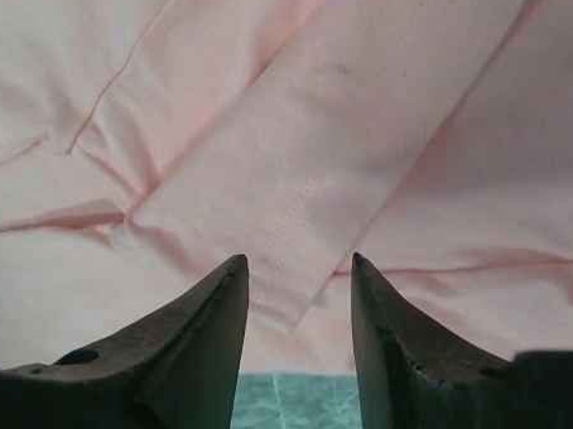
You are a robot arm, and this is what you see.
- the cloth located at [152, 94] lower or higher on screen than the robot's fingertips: higher
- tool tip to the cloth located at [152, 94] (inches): 4.2
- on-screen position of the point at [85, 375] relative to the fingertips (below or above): below
